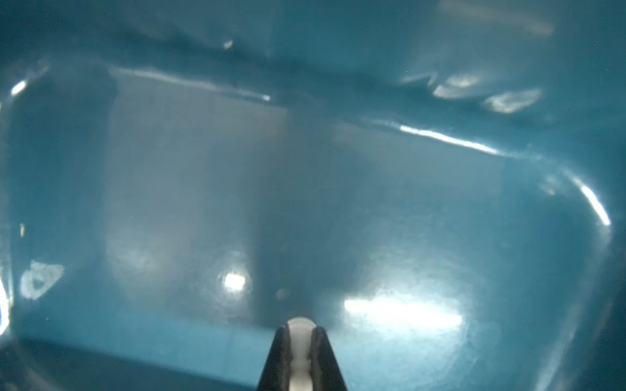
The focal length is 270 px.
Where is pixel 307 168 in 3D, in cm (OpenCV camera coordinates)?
(-0.2, -0.9, 9.4)

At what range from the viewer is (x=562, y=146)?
0.09m

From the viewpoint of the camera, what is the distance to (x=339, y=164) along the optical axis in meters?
0.09

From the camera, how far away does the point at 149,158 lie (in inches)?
3.64

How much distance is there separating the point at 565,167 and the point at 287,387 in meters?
0.11

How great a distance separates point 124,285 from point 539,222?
6.11 inches

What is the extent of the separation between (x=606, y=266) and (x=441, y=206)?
63 millimetres

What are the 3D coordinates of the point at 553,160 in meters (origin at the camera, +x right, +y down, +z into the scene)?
(0.081, -0.011, 0.095)

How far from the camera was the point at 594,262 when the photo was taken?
0.336 feet

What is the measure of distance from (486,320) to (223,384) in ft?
0.35

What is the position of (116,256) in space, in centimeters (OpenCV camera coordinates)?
(-7.5, 2.2, 10.0)

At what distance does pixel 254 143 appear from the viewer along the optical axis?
0.302 ft

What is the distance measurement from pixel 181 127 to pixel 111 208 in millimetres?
40

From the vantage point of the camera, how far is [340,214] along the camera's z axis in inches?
3.84

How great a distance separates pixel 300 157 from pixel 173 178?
0.150 feet

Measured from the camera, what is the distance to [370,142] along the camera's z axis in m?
0.09

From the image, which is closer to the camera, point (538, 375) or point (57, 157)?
point (57, 157)

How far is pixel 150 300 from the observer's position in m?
0.10

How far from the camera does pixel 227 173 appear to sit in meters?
0.09

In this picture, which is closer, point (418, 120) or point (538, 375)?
point (418, 120)
